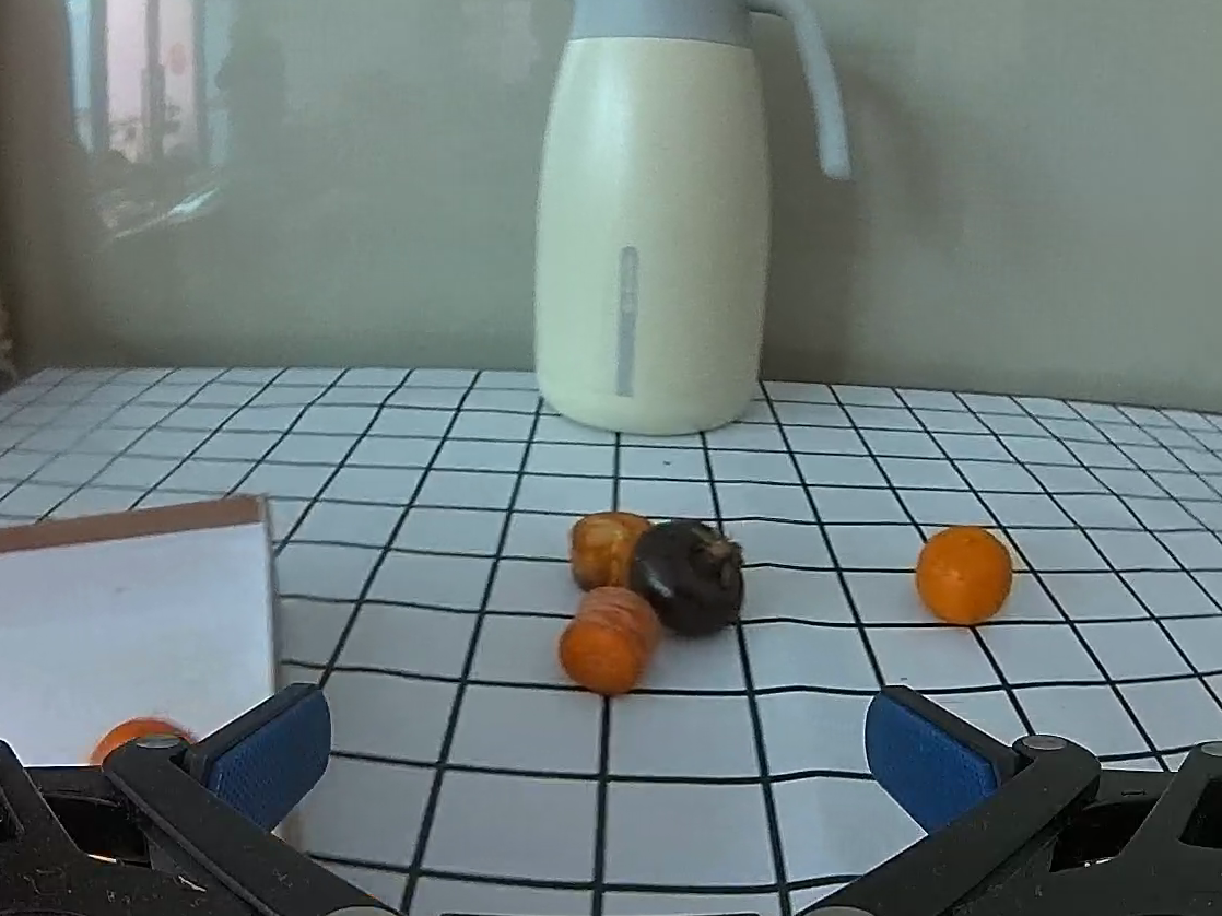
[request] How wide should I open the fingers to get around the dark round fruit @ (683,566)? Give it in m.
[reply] 0.039 metres
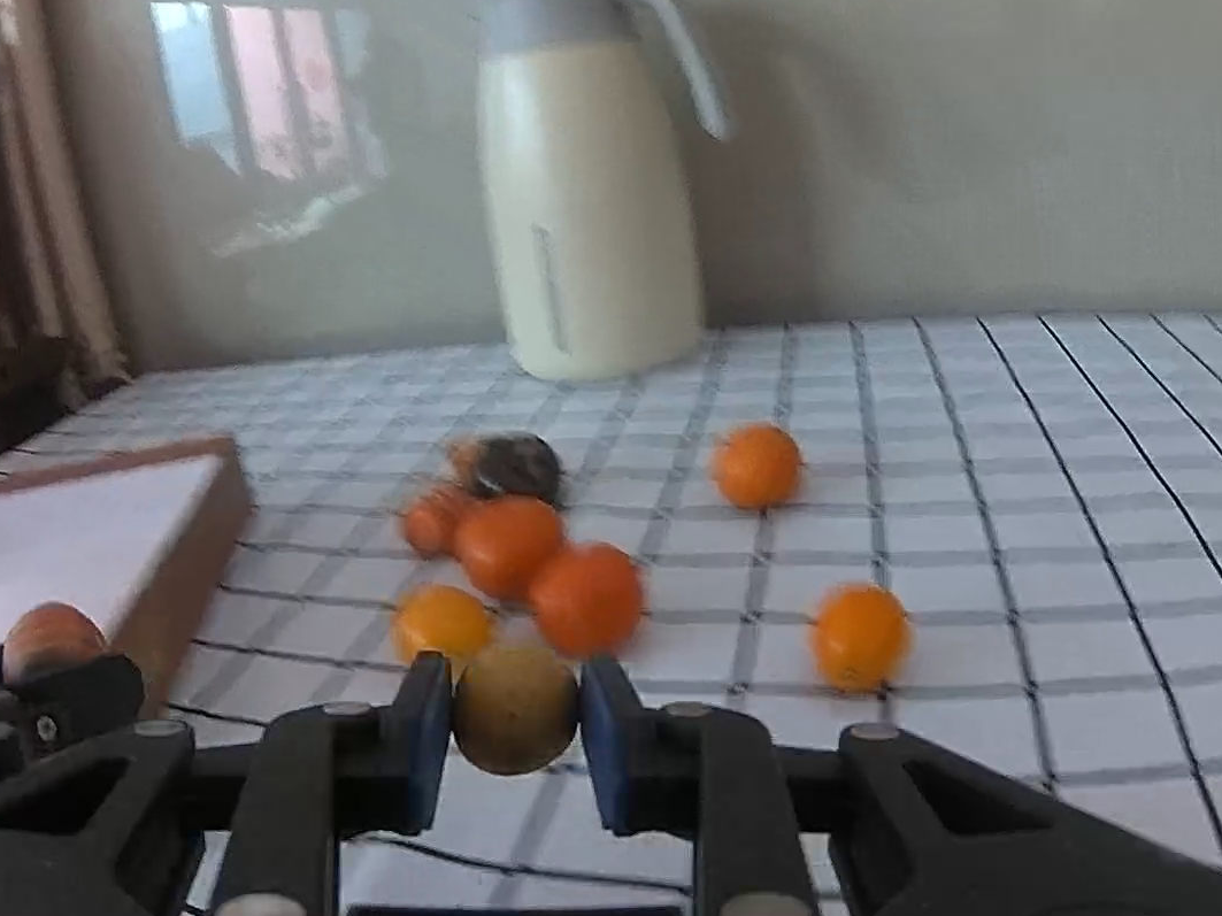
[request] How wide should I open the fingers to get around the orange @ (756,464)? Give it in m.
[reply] 0.038 metres
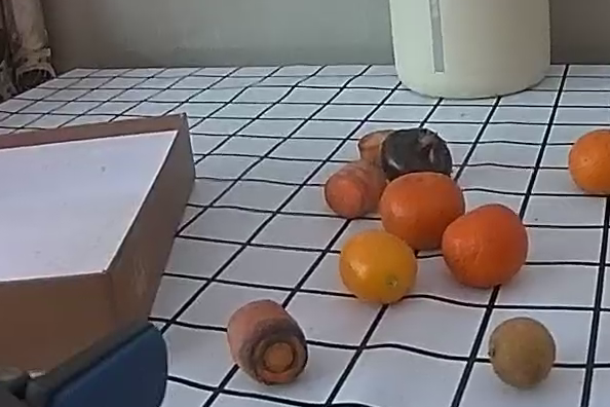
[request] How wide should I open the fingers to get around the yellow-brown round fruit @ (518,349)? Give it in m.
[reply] 0.024 metres
